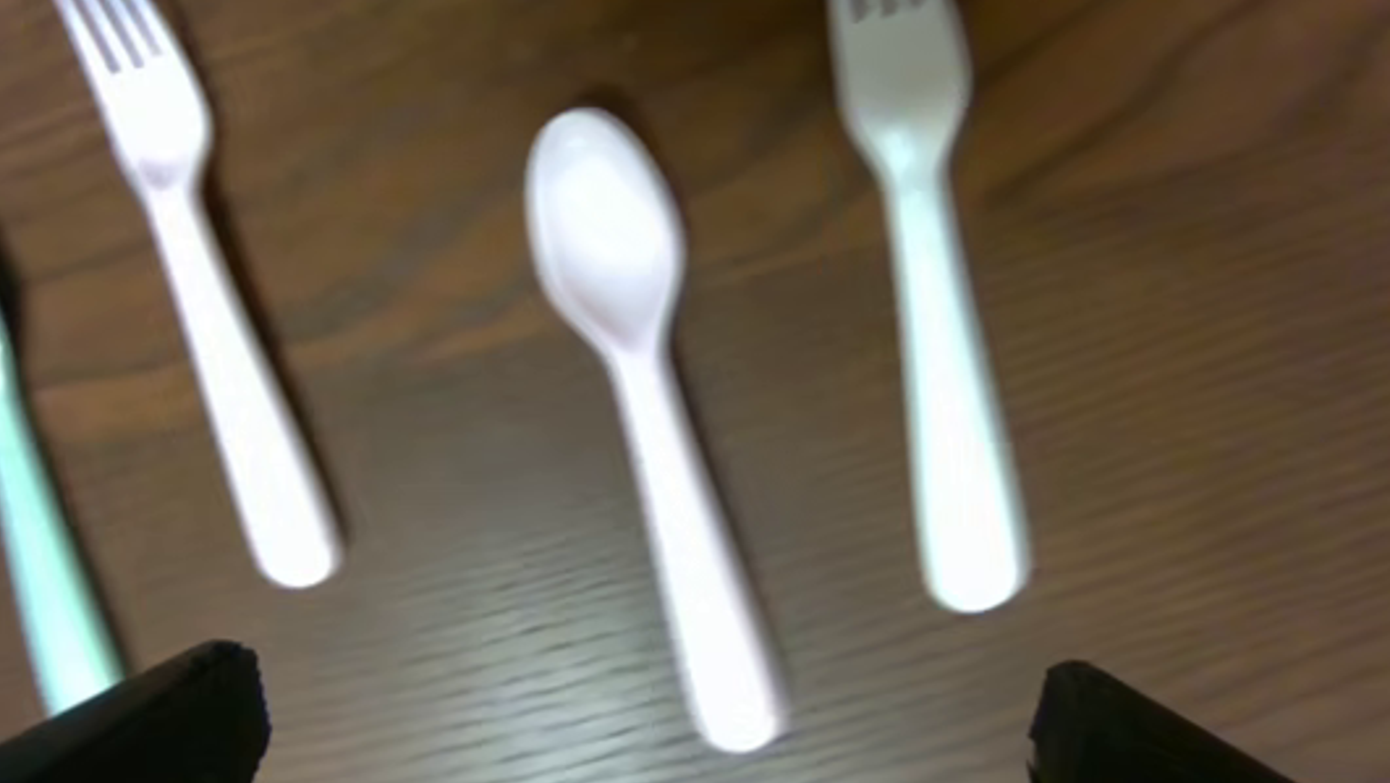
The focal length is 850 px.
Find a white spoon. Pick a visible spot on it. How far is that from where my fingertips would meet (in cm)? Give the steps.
Where the fingertips would meet: at (639, 719), depth ≈ 9.5 cm
White spoon: at (600, 200), depth ≈ 19.8 cm
Forward = object depth - fingertip depth = 19.8 - 9.5 = 10.3 cm
Right of the fingertips ≈ -0.9 cm
Down from the fingertips ≈ -8.3 cm
Straight-line distance = sqrt(forward^2 + right^2 + down^2) = sqrt(10.3^2 + (-0.9)^2 + (-8.3)^2) = 13.3 cm
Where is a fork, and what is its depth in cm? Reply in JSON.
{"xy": [134, 61], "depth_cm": 21.1}
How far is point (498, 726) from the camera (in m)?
0.226
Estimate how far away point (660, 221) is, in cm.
19.8
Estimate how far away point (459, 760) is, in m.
0.229
